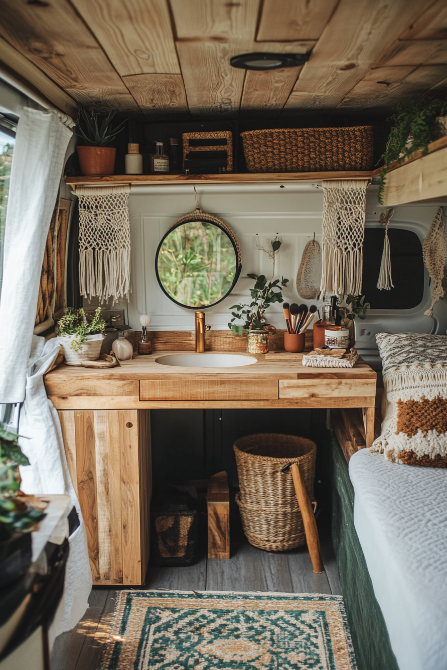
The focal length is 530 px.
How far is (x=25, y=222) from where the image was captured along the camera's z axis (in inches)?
84.3

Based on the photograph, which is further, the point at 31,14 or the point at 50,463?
the point at 50,463

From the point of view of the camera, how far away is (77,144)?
2704 millimetres

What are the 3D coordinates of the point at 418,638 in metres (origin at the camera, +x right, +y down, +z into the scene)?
(0.46, 0.72, 1.25)

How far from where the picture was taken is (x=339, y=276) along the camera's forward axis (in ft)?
9.03

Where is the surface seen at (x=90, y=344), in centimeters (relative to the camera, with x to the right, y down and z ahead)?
(-61, 4, 244)

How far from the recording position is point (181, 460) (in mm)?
3049

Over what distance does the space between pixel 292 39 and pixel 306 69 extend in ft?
0.93

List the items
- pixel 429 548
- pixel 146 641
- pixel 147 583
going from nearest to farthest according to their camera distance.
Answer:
pixel 429 548, pixel 146 641, pixel 147 583

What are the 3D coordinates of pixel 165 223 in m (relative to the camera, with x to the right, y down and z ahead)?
(-0.31, -0.60, 2.86)

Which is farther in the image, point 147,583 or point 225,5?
point 147,583

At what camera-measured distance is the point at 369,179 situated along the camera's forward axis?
264 cm

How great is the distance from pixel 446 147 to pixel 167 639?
2.10 meters

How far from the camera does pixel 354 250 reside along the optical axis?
9.01 ft

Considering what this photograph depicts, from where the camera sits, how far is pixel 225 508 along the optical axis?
8.48ft

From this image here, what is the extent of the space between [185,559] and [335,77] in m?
2.26

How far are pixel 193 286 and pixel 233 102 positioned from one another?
95 centimetres

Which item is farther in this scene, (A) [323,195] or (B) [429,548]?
(A) [323,195]

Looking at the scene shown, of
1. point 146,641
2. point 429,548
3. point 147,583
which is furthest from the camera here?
point 147,583

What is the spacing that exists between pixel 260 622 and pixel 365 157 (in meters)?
2.16

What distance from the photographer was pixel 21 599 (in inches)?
41.7

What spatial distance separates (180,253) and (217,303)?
335 millimetres

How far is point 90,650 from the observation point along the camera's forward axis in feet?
6.70
